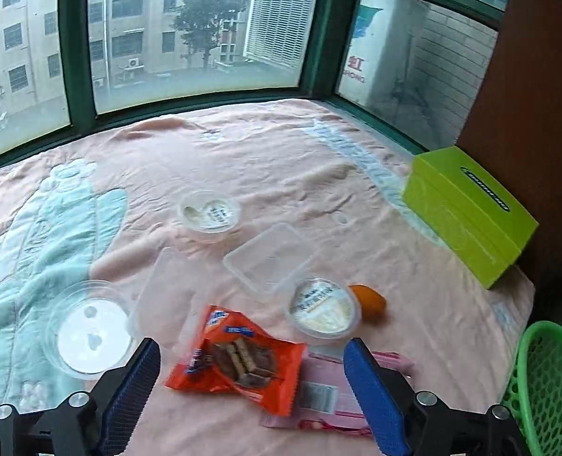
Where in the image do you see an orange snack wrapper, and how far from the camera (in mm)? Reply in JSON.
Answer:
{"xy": [238, 360], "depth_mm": 185}

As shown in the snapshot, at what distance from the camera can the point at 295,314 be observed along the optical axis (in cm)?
23.3

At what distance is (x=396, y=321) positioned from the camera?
27.1cm

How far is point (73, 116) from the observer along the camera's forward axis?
0.430 metres

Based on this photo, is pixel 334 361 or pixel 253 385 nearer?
pixel 253 385

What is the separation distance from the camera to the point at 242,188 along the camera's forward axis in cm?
38.7

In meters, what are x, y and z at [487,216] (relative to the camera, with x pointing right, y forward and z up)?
(0.277, 0.314, 0.025)

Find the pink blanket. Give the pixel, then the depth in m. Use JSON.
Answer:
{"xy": [250, 168], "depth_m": 0.427}

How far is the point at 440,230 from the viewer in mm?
395

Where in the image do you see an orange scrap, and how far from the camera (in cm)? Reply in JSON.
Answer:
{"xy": [367, 299], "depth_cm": 26.2}

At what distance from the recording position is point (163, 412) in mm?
170

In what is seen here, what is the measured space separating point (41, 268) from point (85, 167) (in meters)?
0.206

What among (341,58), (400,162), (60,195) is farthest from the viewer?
(341,58)

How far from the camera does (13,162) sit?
359mm

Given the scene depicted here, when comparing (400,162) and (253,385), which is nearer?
(253,385)

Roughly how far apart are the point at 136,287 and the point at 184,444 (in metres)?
0.152

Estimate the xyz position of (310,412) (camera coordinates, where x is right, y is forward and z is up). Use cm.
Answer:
(2.5, 18.2, -13.6)

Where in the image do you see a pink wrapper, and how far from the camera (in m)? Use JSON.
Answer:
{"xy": [332, 400], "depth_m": 0.187}

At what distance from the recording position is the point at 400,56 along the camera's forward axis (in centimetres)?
86.1

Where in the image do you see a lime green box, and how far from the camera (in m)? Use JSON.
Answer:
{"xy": [468, 210], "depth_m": 0.340}

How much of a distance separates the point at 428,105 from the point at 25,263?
4.397 ft

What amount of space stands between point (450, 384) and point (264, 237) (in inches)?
10.21
